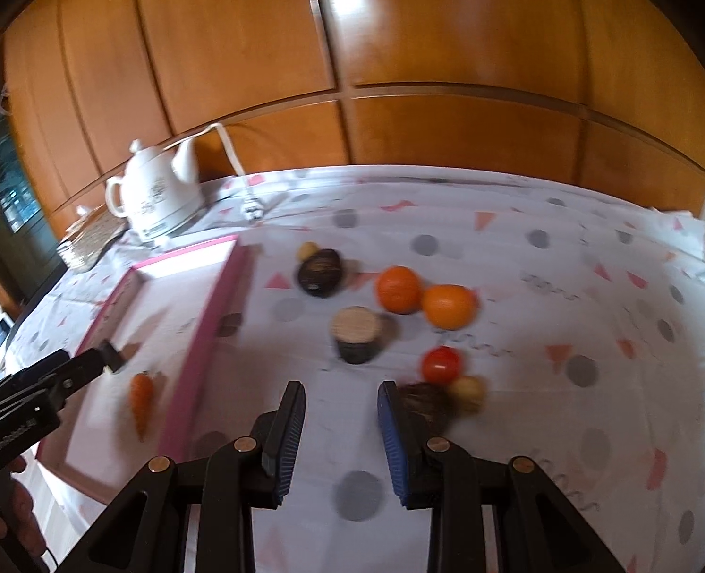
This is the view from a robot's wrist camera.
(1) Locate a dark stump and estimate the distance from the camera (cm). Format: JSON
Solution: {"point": [357, 333], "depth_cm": 20.1}
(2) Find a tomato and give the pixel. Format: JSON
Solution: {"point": [442, 364]}
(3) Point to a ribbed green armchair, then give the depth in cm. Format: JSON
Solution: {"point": null, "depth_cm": null}
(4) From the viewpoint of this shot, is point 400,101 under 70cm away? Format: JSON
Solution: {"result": true}
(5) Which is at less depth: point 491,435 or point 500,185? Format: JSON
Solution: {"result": "point 491,435"}
